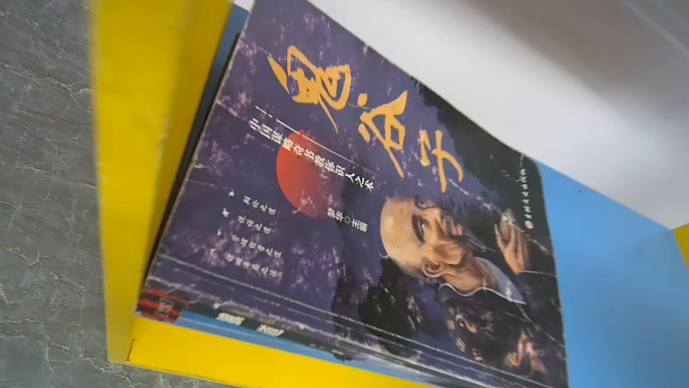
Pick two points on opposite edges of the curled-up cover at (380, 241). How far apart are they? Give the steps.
Real size ≈ 15.6 cm
Edge pixels: (351, 363), (419, 82)
Apparent size = √((419 - 351)² + (363 - 82)²) = 289 px
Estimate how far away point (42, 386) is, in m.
0.25
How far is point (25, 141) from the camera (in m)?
0.31
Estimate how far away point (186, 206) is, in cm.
14.4
